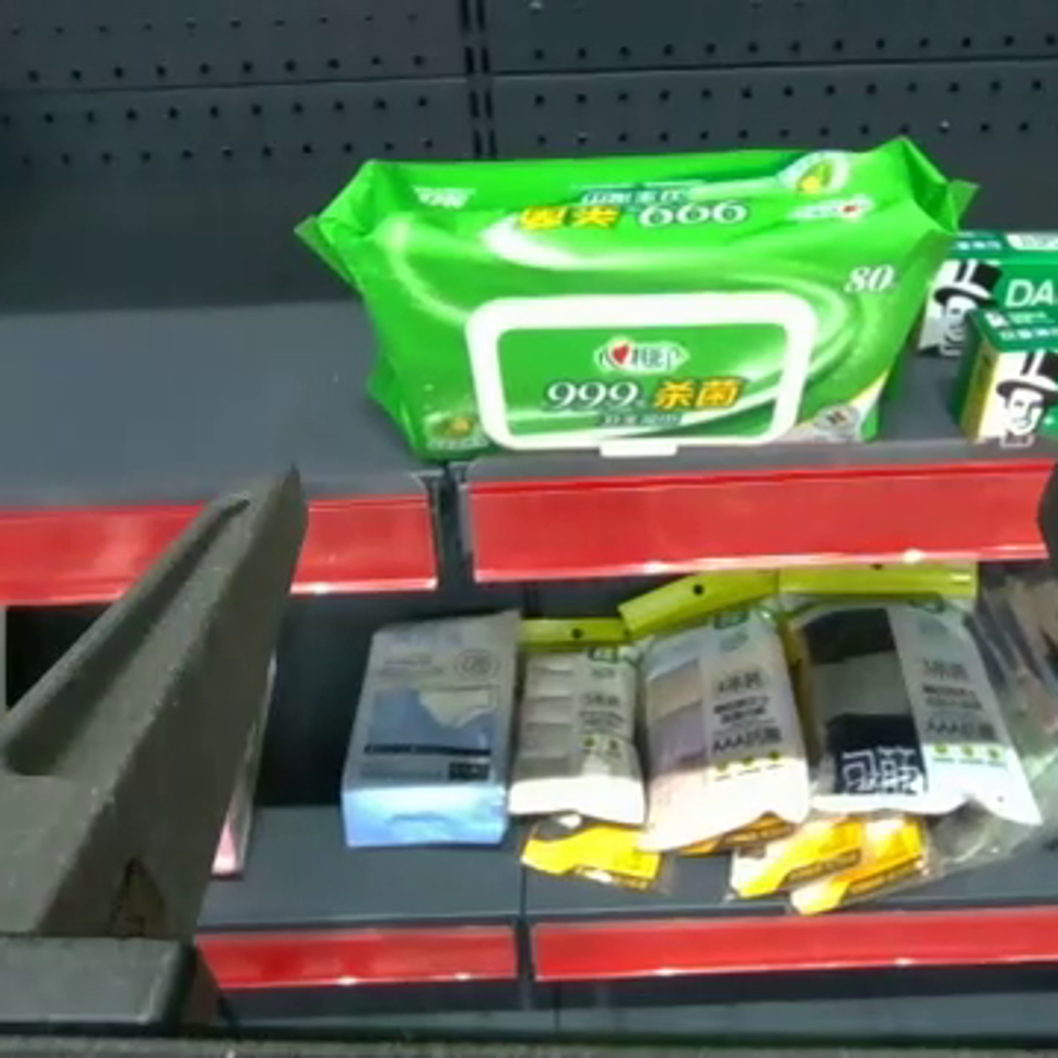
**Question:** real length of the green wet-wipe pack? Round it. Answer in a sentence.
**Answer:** The maximum extent of the green wet-wipe pack is roughly 18 cm.

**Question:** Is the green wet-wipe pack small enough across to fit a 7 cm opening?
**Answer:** Nope

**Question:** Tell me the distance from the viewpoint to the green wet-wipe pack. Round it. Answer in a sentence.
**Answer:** The distance between the lens and the green wet-wipe pack is 31 cm.

